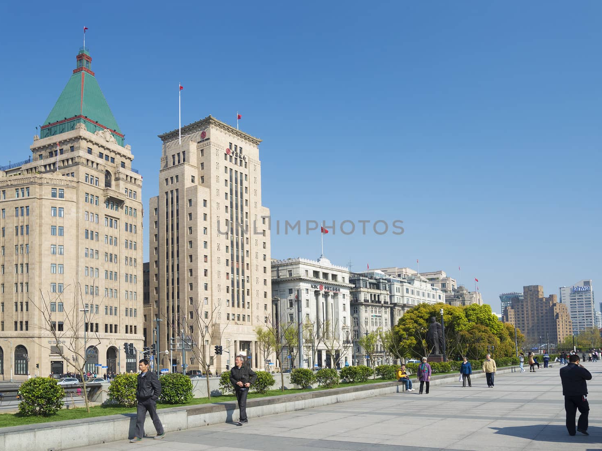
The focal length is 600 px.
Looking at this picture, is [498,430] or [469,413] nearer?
[498,430]

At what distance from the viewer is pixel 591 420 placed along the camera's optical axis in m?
16.2

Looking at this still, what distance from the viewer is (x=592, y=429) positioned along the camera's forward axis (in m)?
14.5

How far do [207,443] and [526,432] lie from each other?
7.68m

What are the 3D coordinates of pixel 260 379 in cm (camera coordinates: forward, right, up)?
(2383, -163, -618)

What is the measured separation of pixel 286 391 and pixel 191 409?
9.15 metres

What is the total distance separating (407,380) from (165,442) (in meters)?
17.8

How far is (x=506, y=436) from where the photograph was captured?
1389 cm

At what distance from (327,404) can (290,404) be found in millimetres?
2759

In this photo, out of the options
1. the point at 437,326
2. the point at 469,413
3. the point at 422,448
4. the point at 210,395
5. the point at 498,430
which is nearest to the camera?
the point at 422,448

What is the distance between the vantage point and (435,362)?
1867 inches

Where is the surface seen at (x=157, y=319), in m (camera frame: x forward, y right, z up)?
(68.35, -16.41, -10.85)

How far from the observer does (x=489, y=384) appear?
31922 mm

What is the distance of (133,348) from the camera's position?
57753mm

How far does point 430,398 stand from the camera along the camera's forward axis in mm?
25376

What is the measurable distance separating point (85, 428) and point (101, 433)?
19.5 inches

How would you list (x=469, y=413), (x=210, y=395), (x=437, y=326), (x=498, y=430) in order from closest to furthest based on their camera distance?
(x=498, y=430) → (x=469, y=413) → (x=210, y=395) → (x=437, y=326)

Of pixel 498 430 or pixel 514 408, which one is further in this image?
pixel 514 408

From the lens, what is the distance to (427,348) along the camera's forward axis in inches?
3116

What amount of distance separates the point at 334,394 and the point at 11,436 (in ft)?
45.0

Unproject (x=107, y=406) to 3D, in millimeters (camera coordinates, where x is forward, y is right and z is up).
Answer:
(19225, -6227, -5827)

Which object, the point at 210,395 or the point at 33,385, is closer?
the point at 33,385

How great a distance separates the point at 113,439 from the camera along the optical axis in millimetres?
14522
